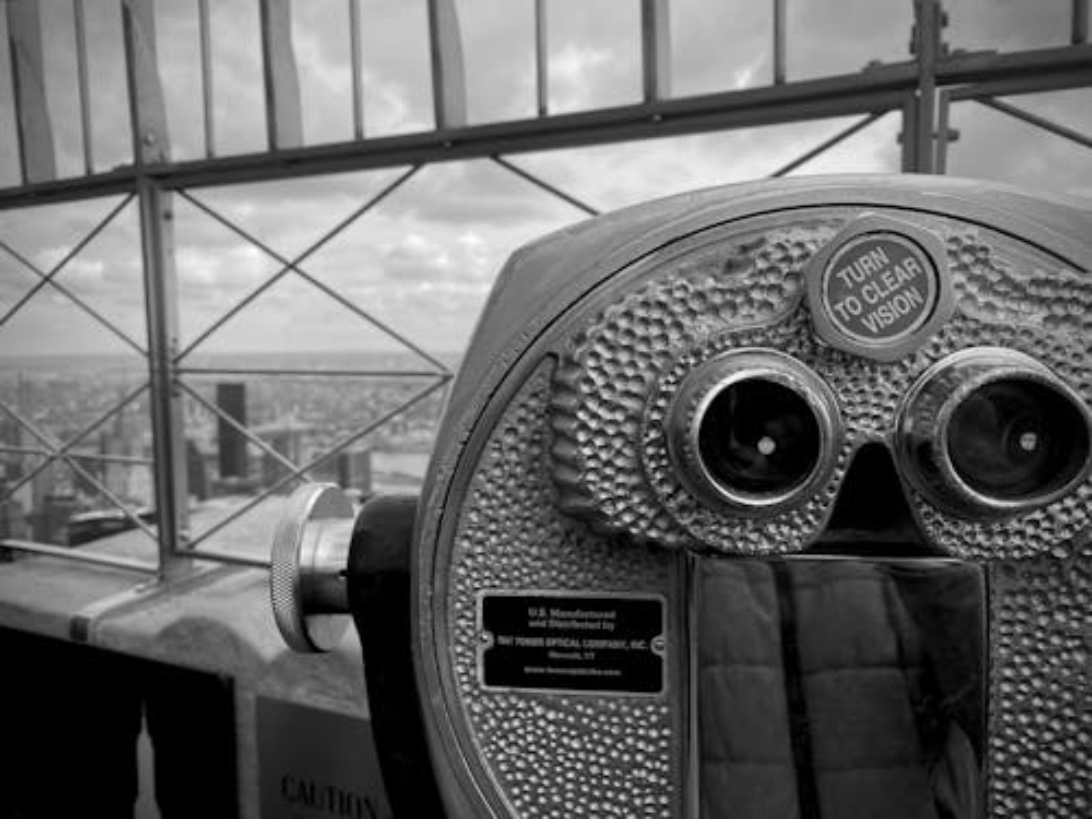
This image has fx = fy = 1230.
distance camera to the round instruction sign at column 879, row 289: 0.320 m
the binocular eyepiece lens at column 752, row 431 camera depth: 0.323 m
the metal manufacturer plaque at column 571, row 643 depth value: 0.350 m
